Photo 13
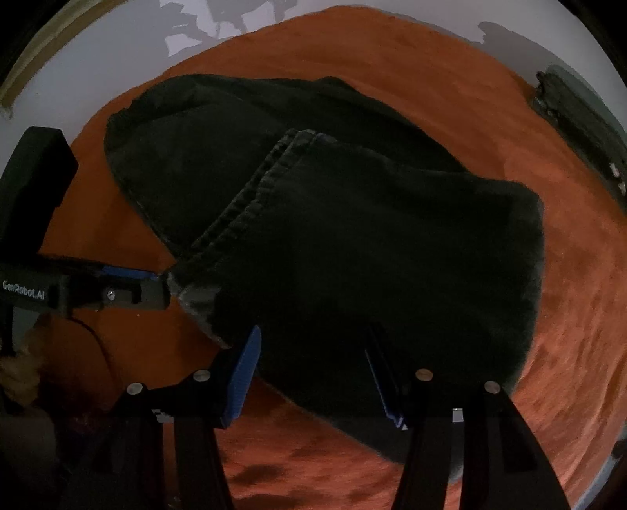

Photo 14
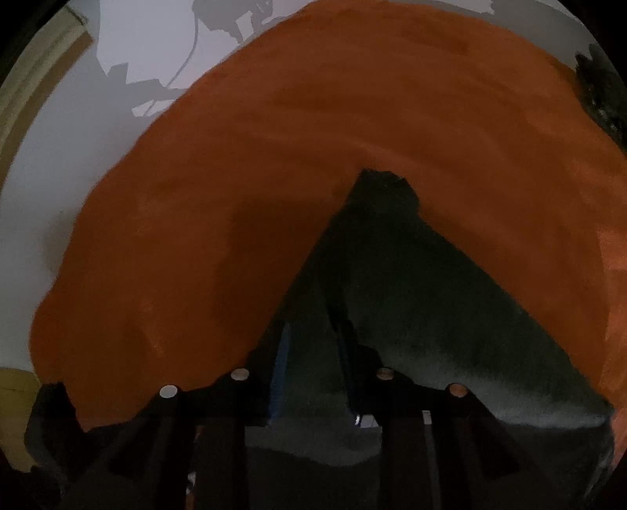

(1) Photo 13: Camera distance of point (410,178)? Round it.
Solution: 19 cm.
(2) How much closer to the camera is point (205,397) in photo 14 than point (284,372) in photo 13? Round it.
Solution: 10 cm.
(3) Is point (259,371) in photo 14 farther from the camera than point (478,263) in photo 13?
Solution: No.
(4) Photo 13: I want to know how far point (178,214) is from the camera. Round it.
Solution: 21 cm.
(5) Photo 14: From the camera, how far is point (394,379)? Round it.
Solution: 7 cm.
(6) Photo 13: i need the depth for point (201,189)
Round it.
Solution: 21 cm.
